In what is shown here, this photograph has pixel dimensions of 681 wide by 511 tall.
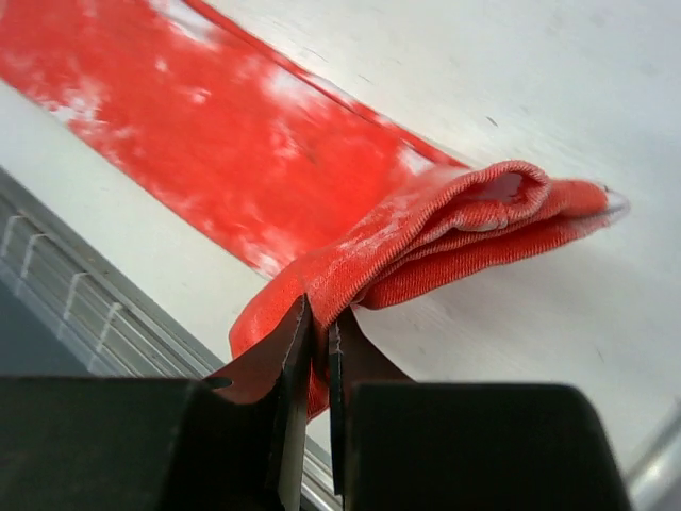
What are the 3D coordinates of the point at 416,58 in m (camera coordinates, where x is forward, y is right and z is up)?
(0.305, 0.056, 0.150)

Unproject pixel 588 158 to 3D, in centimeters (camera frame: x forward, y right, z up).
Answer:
(26.4, 15.9, 6.6)

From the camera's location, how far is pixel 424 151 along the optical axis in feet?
1.009

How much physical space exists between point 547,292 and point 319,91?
0.232 meters

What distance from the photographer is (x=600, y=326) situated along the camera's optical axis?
0.269 metres

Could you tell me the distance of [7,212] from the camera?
0.544 meters

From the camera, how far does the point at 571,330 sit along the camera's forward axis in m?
0.276

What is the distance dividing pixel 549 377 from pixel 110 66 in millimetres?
495

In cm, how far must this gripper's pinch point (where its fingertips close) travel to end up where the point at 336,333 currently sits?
4.1

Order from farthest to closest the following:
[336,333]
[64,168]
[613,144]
1. [64,168]
2. [613,144]
3. [336,333]

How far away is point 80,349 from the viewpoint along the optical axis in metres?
0.501

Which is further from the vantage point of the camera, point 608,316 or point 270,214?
point 270,214

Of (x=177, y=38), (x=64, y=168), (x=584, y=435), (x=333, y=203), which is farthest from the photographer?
(x=64, y=168)

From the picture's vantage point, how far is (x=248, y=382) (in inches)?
2.96

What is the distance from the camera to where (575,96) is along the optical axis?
0.264 metres

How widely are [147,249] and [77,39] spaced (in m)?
0.242

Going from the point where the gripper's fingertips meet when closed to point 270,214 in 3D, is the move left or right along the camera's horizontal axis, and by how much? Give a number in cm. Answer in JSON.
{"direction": "left", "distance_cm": 5.4}

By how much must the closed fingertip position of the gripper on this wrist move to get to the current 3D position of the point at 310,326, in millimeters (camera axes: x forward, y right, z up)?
(-22, -3, -3)

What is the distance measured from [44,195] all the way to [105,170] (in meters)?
0.118

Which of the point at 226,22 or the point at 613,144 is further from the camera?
the point at 226,22

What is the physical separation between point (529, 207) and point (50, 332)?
0.591 metres

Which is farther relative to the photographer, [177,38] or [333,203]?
[177,38]

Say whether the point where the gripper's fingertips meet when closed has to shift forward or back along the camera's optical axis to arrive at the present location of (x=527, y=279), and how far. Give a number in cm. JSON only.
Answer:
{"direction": "forward", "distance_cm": 13.6}

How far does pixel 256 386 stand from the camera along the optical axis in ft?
0.239

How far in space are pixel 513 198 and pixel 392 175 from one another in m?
0.186

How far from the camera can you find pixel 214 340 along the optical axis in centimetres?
40.8

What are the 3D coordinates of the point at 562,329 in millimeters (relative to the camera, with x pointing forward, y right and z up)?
(279, 149, -45)
